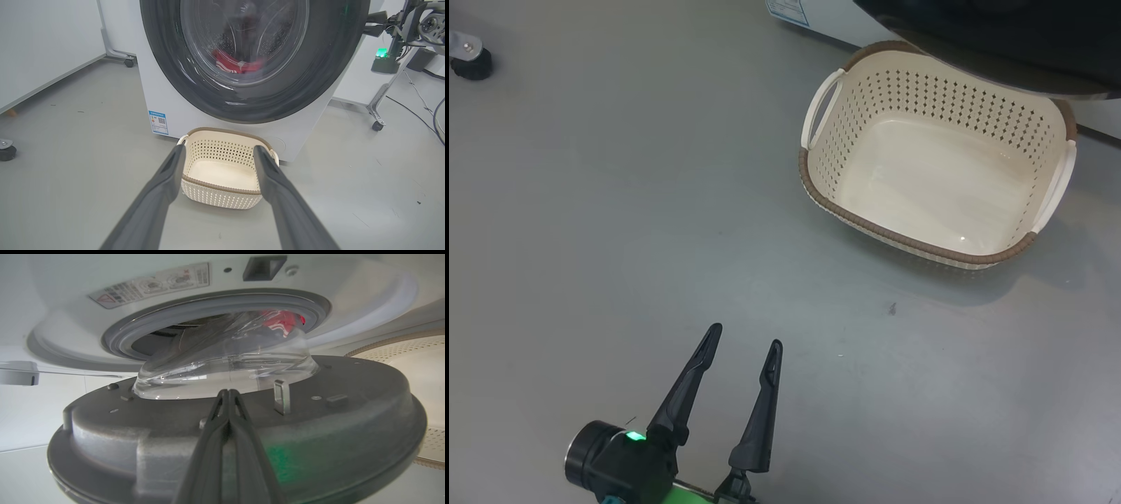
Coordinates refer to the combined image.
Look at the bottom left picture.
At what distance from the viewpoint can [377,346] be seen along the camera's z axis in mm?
313

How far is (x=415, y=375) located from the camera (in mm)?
352
